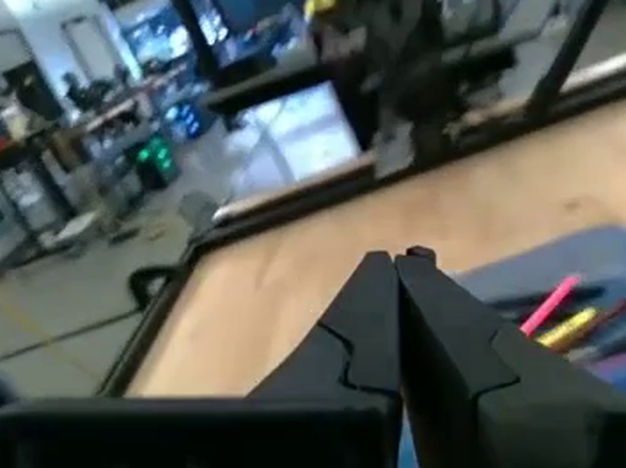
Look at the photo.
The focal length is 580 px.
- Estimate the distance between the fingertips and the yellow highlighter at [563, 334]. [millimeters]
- The straight-line distance between the gripper tips and the yellow highlighter at [563, 334] is 317 mm.
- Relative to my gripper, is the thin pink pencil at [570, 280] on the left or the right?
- To center on the thin pink pencil at [570, 280], the arm must translate right.
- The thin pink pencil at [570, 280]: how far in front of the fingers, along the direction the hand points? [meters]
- Projected onto the approach axis, the distance from the fingertips to the thin pink pencil at [570, 280] comes to 0.27 m.
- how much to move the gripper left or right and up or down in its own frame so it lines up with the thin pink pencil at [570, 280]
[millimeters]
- To center the thin pink pencil at [570, 280] on the tool axis, the gripper moves 160 mm to the right and 161 mm down.
